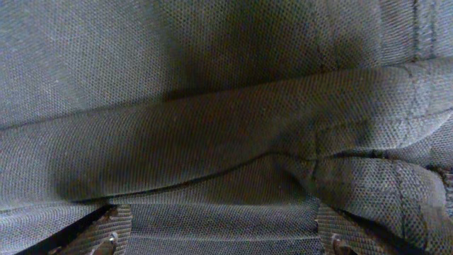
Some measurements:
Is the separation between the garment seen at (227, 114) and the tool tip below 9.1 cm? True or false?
true

